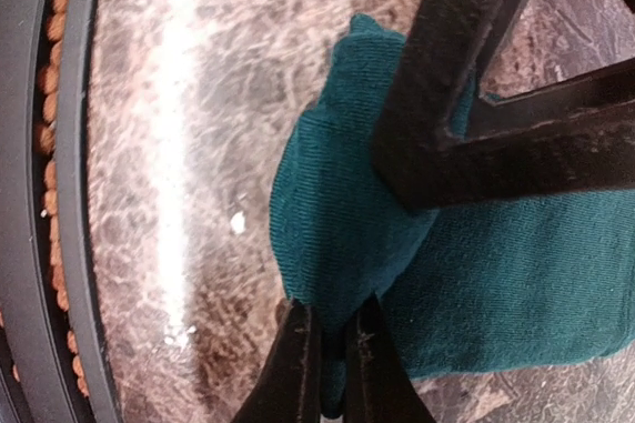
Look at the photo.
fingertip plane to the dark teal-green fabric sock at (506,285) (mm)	15
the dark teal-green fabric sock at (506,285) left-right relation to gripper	right
